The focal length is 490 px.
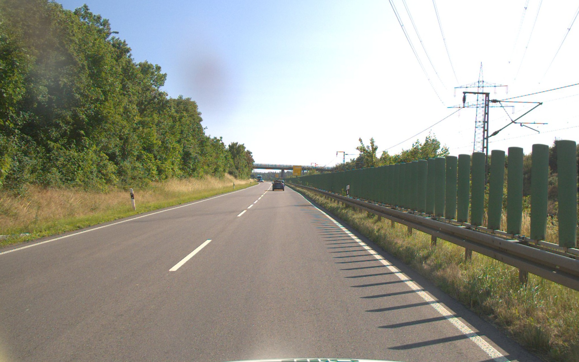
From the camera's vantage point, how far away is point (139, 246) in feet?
35.8

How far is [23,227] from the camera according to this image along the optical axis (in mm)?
12576

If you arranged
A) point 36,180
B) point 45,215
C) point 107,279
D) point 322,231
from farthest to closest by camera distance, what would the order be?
point 36,180 → point 45,215 → point 322,231 → point 107,279

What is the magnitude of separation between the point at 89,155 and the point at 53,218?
880cm

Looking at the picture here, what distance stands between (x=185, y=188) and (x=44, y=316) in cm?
4132

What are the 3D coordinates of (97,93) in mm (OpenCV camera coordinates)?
(-9558, -3880, 23612)

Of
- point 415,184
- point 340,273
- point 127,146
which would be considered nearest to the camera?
point 340,273

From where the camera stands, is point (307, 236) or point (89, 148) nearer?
point (307, 236)

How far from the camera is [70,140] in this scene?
24.6 meters

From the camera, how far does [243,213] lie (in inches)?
862

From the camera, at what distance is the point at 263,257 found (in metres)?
9.55

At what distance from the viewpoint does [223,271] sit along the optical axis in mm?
8078

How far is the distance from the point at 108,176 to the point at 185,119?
24.6 meters

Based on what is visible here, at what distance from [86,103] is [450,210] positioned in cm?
1694

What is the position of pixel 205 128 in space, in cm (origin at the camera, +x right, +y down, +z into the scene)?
(-1320, -706, 7263)

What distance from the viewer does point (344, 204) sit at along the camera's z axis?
2642cm

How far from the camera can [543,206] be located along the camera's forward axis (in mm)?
6323

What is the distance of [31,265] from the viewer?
28.1 feet

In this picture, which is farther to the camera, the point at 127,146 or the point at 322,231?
the point at 127,146

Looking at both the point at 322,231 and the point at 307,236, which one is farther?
the point at 322,231

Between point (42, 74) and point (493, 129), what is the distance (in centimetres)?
2378

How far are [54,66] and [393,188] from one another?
1435cm

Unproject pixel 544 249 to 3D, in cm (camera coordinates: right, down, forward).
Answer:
(284, 77, 553)
